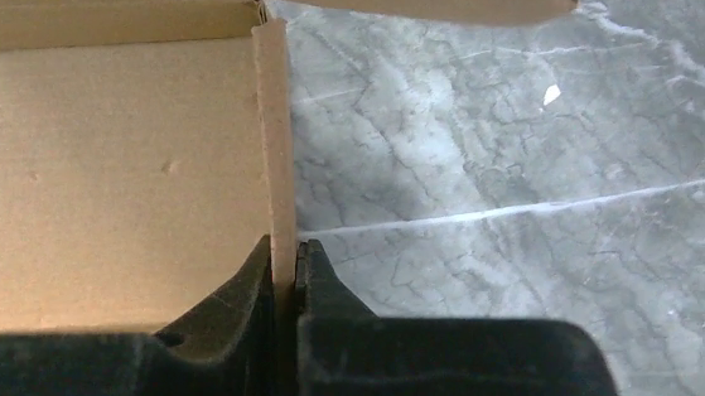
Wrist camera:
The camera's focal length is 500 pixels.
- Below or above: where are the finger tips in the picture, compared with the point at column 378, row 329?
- Above
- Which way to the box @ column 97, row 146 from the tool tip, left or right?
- Left
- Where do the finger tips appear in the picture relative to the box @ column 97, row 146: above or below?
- Below
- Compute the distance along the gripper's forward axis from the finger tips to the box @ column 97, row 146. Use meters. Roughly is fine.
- Around 0.02 meters
